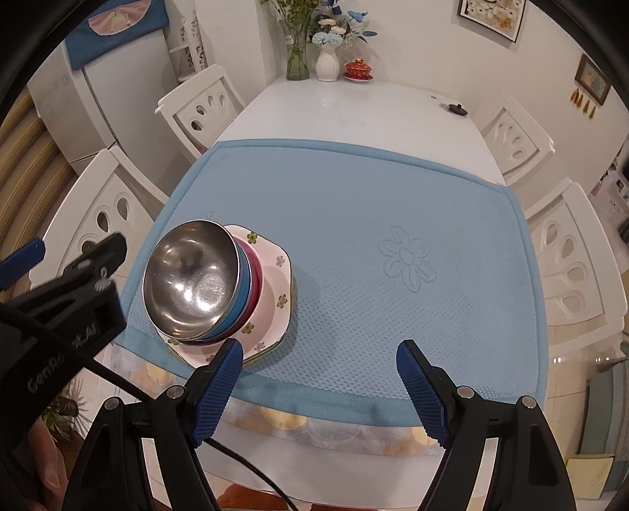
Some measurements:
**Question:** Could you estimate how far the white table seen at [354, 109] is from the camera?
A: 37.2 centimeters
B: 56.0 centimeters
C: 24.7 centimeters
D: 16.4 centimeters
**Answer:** B

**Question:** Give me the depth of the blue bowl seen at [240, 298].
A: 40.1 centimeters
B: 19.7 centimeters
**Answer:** B

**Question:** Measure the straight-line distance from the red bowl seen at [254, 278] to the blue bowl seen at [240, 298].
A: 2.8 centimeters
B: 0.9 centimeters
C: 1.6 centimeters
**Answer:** A

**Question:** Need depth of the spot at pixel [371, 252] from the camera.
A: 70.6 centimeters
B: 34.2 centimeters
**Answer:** B

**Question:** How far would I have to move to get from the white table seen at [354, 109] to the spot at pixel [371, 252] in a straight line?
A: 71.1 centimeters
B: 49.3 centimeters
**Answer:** B

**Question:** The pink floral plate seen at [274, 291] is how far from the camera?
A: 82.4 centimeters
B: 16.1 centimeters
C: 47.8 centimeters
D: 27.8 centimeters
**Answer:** D

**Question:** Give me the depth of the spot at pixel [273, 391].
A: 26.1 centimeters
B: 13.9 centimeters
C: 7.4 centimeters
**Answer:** A

